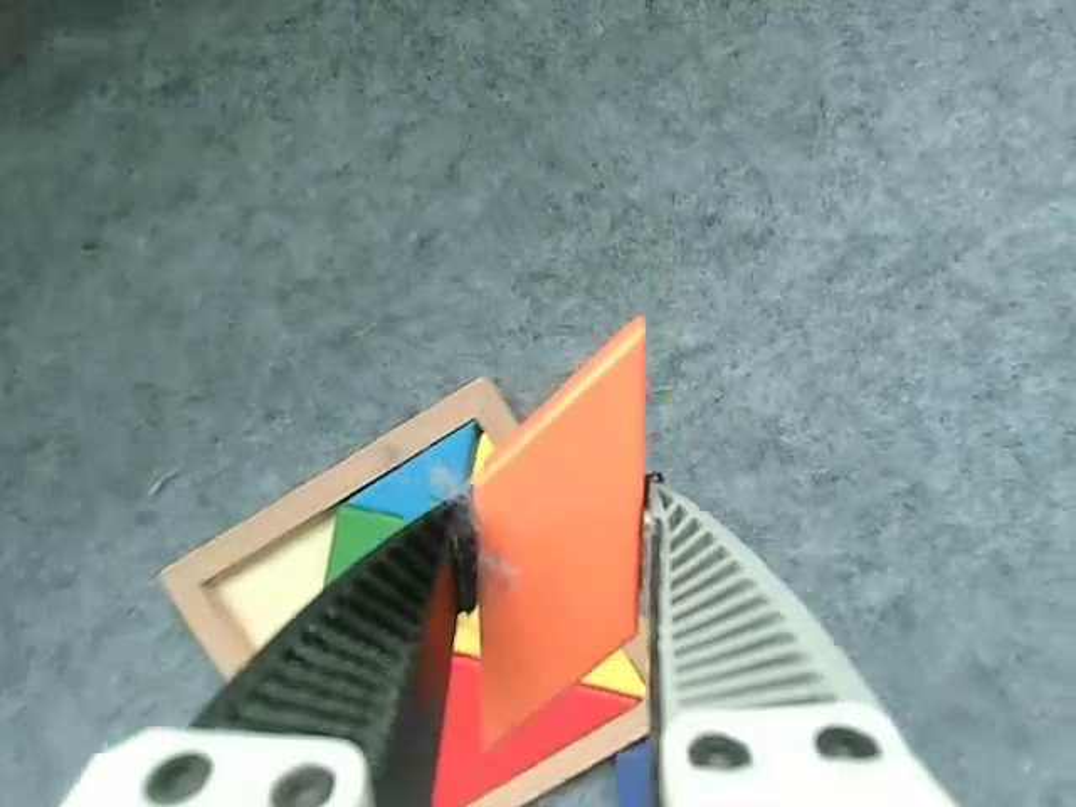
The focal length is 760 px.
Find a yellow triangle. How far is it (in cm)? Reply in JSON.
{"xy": [614, 676], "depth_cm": 23.1}
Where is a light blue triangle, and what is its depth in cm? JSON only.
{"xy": [397, 500], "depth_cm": 23.0}
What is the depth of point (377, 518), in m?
0.231
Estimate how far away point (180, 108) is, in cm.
23.8
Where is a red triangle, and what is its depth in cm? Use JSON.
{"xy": [468, 772], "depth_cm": 23.4}
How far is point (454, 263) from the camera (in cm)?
23.7
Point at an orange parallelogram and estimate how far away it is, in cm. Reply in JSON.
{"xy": [559, 491], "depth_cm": 11.4}
